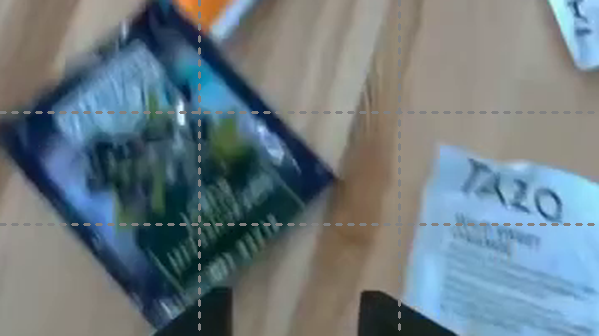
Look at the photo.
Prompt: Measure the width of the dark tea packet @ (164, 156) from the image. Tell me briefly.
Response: Maybe 2.5in.

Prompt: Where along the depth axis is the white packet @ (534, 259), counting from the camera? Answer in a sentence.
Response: It's 6.1in away.

